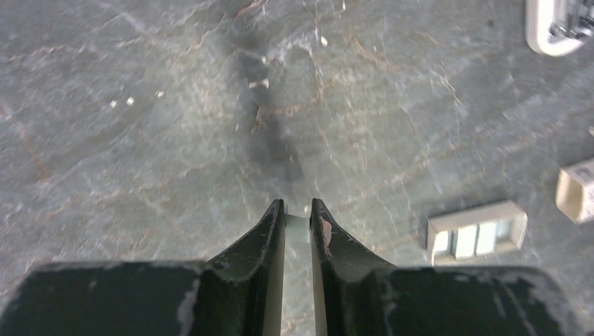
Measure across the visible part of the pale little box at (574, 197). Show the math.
True span ≈ 3.6 cm
Endpoints: (574, 164), (574, 222)
Span in the image = 222 - 164 = 58 px
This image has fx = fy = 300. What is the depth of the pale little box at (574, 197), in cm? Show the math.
Depth = focal length × true span / span in the image = 300 × 3.6 / 58 = 18.6 cm
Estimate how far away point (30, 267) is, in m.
0.171
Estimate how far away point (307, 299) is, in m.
0.213
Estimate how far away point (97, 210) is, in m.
0.159
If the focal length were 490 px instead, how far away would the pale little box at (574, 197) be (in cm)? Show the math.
Depth = focal length × true span / span in the image = 490 × 3.6 / 58 = 30.4 cm
